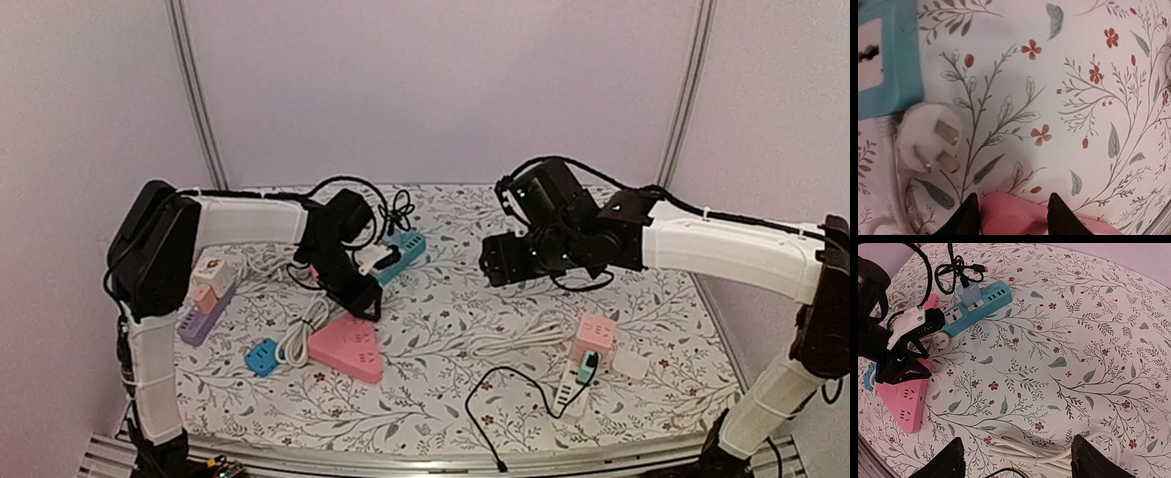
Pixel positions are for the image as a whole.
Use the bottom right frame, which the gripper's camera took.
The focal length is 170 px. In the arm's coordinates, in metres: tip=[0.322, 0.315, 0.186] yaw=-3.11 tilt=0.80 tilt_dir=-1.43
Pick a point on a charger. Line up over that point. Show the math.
Charger: at (969, 292)
Where the gripper would land: (1030, 429)
Offset right in the picture ≈ -0.096 m
Offset up in the picture ≈ 0.238 m
Picture right, in the arm's axes = (cos(yaw), sin(yaw)) = (cos(-3.11), sin(-3.11)) = (-1.000, -0.032)
Picture up, in the arm's axes = (-sin(yaw), cos(yaw)) = (0.032, -1.000)
Move = offset right × picture right + offset up × picture up = -0.096 × (-1.000, -0.032) + 0.238 × (0.032, -1.000) = (0.104, -0.235) m
Target = tip + move = (0.322, 0.315) + (0.104, -0.235) = (0.426, 0.080) m
Length of the move = √(0.104² + (-0.235)²) = 0.257 m
Lined up already (within 0.02 m)? 0.257 ≥ 0.02, so no
